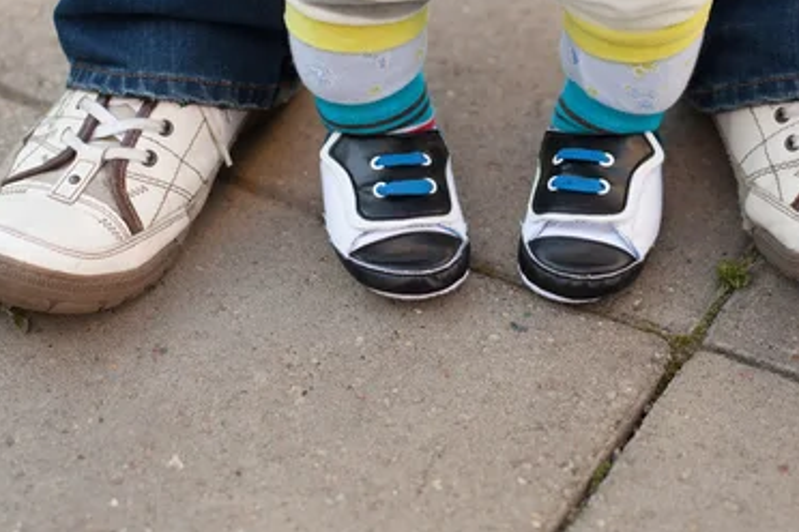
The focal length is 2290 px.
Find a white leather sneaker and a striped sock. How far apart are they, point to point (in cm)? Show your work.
White leather sneaker: at (93, 202), depth: about 136.8 cm
Striped sock: at (383, 112), depth: about 138.5 cm
Gap across the image: about 18.1 cm
Depth gap = 138.5 - 136.8 = 1.7 cm
Straight-line distance = sqrt(gap across the image^2 + depth gap^2) = sqrt(18.1^2 + 1.7^2) = 18.2 cm
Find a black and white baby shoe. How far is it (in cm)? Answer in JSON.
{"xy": [396, 213], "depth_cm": 137.4}
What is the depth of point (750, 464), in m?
1.283
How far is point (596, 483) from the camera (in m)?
1.273
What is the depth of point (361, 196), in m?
1.382
